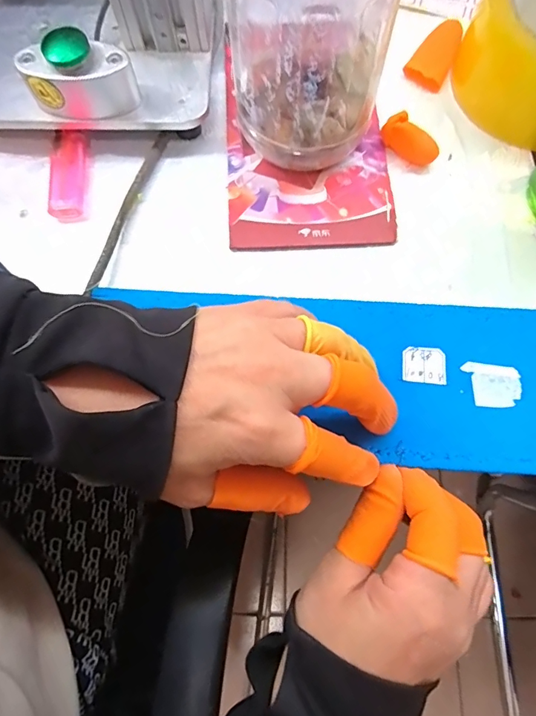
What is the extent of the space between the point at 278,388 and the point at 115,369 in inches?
2.19

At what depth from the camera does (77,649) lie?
31.7 cm

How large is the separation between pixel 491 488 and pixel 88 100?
2.681 feet

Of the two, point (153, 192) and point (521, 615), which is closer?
point (153, 192)

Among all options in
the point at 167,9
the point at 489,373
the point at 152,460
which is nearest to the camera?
the point at 152,460

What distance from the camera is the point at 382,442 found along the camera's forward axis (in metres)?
0.198

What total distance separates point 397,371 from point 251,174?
143 millimetres

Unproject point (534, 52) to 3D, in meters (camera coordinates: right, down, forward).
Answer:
(0.141, -0.162, 0.232)

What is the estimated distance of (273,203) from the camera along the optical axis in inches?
9.81

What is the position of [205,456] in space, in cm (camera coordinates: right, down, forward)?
(-2.1, 3.4, 15.0)

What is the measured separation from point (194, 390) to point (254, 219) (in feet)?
0.432

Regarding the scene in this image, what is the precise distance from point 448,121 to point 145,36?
7.34 inches

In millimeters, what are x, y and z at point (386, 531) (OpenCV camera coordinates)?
(51, 74, 185)

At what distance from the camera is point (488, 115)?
0.270 metres

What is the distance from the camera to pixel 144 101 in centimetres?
24.7

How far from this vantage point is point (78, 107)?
9.36 inches

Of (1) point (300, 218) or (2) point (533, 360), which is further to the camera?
(1) point (300, 218)

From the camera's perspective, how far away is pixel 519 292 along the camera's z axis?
0.767 feet

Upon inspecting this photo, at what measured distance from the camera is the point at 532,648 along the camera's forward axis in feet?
2.542

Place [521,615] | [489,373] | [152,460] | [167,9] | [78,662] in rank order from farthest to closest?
[521,615]
[78,662]
[167,9]
[489,373]
[152,460]

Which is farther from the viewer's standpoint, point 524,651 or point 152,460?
point 524,651

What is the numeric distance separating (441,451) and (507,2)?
0.233 meters

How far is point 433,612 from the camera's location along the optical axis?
0.516 feet
